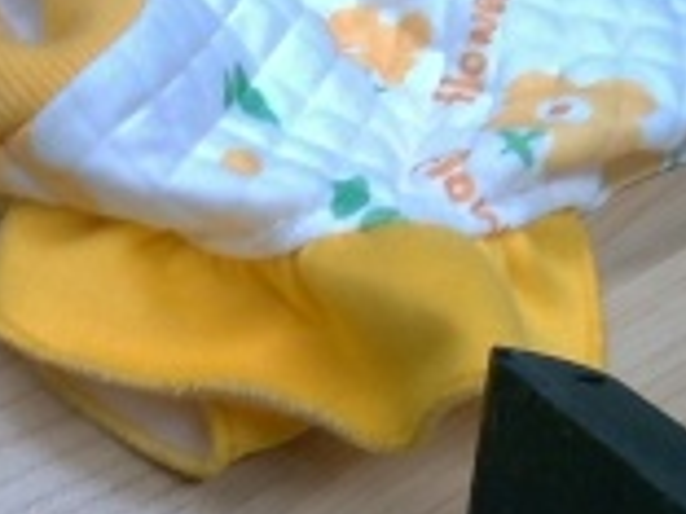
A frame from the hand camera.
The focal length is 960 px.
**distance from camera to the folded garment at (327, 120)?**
About 17.3 centimetres.

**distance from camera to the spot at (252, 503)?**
About 14.6 centimetres.

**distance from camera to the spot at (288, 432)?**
About 14.6 centimetres.

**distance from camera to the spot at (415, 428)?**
About 13.1 centimetres.

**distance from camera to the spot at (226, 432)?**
About 14.0 centimetres.

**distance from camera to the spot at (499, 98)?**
About 18.7 centimetres.

